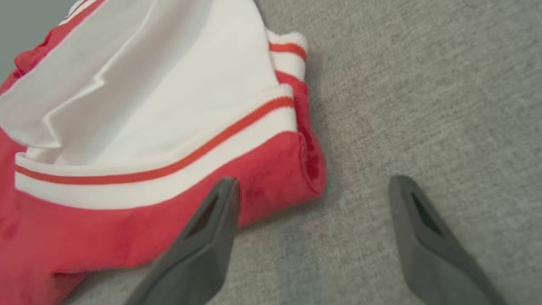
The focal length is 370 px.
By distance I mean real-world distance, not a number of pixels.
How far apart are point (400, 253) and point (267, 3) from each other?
0.12 metres

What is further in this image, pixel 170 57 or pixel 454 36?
pixel 170 57

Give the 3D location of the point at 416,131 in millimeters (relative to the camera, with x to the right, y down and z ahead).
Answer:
(41, -6, 102)

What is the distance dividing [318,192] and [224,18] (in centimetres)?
9.3

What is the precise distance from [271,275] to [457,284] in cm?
5.8

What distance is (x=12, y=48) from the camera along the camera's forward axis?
0.76 metres

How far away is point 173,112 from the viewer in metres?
0.15

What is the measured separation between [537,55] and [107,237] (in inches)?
6.02

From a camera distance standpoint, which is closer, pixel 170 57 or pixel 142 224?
pixel 142 224

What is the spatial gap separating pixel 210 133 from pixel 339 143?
4.4 centimetres

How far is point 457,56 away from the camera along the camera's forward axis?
10.3 centimetres

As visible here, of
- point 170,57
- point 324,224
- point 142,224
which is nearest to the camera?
point 324,224

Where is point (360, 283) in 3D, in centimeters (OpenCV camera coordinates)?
(2.4, 3.5, 9.7)

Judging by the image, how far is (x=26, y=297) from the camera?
0.562 feet

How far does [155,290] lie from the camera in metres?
0.07

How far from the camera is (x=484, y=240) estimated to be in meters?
0.08

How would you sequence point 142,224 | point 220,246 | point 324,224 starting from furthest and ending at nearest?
point 142,224
point 324,224
point 220,246

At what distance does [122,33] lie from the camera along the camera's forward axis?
0.16m

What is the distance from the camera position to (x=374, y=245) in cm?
9.8

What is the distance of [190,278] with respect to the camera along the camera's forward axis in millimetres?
77

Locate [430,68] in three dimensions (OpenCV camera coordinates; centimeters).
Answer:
(4.7, -2.4, 10.6)

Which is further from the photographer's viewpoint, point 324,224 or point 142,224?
point 142,224
